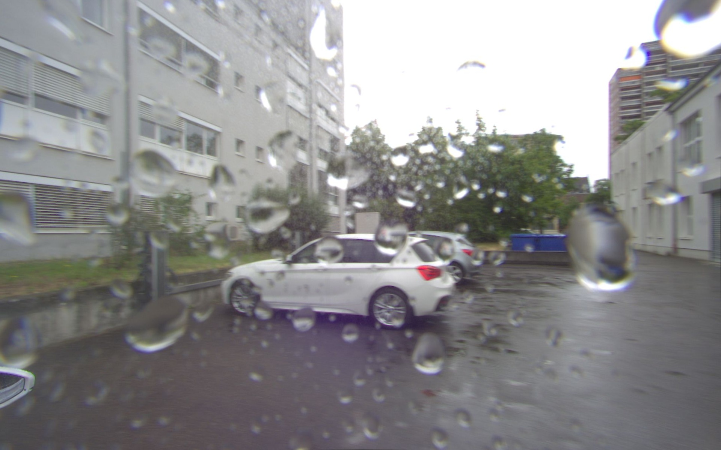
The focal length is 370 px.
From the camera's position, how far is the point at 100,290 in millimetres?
5454

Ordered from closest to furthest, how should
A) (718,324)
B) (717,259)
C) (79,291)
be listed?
(79,291), (718,324), (717,259)

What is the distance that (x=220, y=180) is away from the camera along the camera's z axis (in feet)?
53.2

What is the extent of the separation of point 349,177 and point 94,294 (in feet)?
113

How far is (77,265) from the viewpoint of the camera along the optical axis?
788 centimetres

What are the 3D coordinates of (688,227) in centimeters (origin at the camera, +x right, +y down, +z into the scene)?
(1880, -22, 2117)

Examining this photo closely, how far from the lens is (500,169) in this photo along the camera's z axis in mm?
23991

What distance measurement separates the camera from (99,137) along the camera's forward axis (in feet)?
36.8

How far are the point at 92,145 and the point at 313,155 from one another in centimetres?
1542

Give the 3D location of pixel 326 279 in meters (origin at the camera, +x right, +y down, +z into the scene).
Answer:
(-0.57, 0.75, 5.99)

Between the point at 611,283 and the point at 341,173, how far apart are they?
22.9 meters

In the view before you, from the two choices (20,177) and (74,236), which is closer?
(20,177)

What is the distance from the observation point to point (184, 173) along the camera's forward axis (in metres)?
14.2

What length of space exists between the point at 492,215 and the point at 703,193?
33.9 feet

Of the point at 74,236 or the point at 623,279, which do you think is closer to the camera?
the point at 74,236

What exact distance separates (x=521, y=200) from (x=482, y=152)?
378cm

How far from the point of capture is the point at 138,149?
1228 cm

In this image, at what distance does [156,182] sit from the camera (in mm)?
13002

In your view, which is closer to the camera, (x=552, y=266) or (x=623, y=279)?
(x=623, y=279)

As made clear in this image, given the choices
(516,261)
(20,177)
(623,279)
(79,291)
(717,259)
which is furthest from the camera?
(717,259)

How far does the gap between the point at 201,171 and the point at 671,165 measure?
26293 mm

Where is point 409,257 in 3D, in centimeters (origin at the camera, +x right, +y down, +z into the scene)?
(76, 38, 575)

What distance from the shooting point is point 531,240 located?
1863 centimetres
